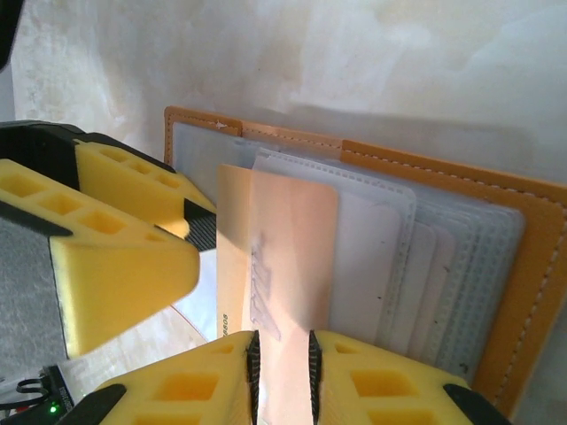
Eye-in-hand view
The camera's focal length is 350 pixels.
fingertip-to-card holder at (534, 291) lateral offset: 50 mm right
